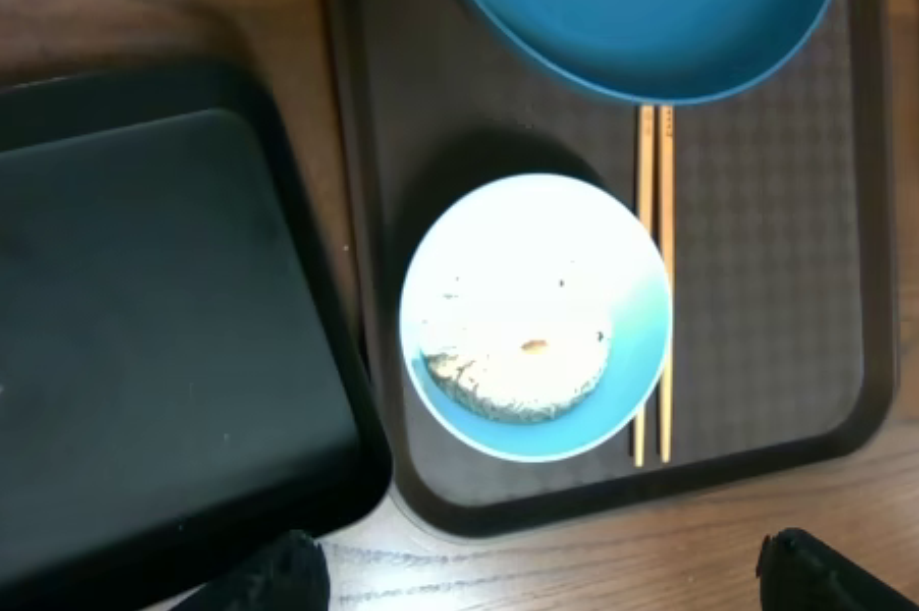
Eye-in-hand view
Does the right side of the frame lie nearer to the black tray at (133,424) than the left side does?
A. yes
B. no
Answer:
B.
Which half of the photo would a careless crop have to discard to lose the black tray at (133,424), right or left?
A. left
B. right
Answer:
A.
